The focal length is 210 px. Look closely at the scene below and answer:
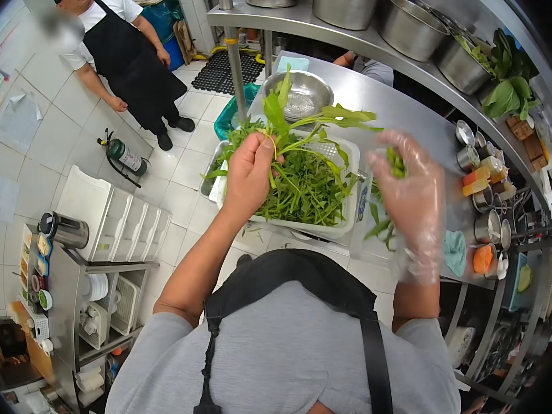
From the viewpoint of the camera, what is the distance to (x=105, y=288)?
2.610 feet

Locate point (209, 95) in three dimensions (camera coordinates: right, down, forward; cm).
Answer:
(-58.1, -99.5, 162.8)

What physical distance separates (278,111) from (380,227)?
0.24 m

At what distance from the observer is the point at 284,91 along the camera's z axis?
0.858 ft

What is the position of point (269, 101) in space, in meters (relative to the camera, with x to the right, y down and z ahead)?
(-0.007, -0.141, 0.257)

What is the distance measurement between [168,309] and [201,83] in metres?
2.00

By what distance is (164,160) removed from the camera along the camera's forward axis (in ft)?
4.99

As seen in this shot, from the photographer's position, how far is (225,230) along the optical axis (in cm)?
32.8

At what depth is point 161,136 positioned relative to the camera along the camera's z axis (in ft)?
4.97

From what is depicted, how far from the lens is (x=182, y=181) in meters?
1.51

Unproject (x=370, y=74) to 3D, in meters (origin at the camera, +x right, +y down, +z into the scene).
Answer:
(0.546, -0.733, 0.930)

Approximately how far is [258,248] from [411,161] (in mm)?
1308

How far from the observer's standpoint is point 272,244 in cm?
144.4

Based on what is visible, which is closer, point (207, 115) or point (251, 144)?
point (251, 144)

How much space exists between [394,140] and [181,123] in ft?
5.58

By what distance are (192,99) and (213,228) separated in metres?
1.77

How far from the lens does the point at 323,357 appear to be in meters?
0.18

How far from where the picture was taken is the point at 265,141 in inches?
11.94

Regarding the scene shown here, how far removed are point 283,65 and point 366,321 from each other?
94.3 cm
